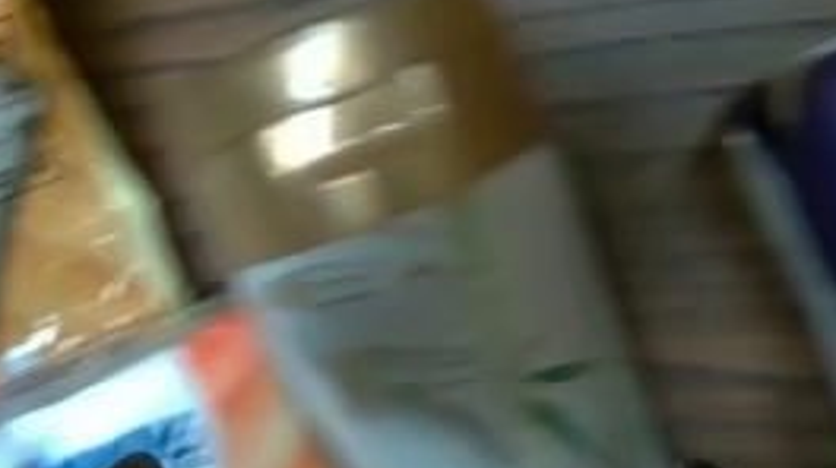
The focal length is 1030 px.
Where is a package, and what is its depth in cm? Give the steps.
Position in the image: (378, 178)
Opposite edges: (320, 435), (612, 312)
Size in pixels = sqrt((612 - 320)**2 + (435 - 312)**2) = 317 px
True size ~ 4.0 cm
Depth = focal length * true size / size in pixels = 1030 * 4.0 / 317 = 13.0 cm
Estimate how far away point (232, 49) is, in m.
0.176
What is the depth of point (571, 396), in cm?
12.2
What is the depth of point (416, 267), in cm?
12.0
